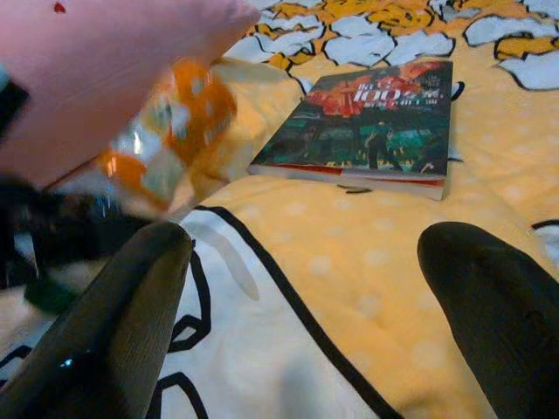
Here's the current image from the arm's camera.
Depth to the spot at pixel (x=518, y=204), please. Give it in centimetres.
About 24.7 cm from the camera.
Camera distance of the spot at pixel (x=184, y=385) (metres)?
Estimated at 0.173 m.
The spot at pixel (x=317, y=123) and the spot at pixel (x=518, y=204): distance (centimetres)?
Best guess: 16.7 cm.
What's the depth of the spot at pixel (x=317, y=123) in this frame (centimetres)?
About 31.4 cm from the camera.
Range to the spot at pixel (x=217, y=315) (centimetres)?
18.4 cm or so.
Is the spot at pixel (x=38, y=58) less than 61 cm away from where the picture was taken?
Yes.
